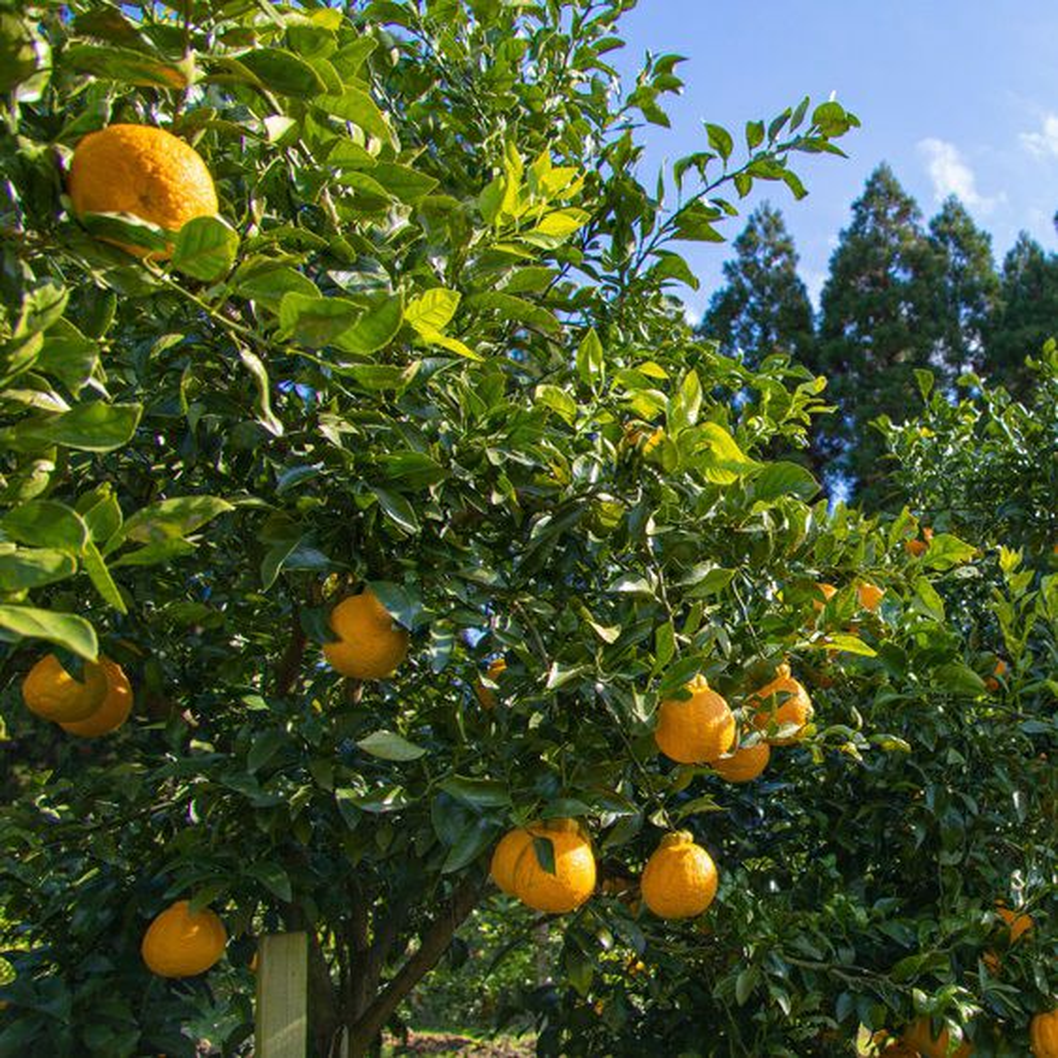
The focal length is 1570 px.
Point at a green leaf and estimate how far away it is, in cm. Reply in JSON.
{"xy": [125, 66], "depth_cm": 101.3}
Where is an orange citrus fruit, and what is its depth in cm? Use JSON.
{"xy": [142, 177], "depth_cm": 102.0}
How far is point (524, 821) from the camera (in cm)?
123.7
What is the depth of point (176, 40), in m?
1.043
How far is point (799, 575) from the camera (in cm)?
136.3
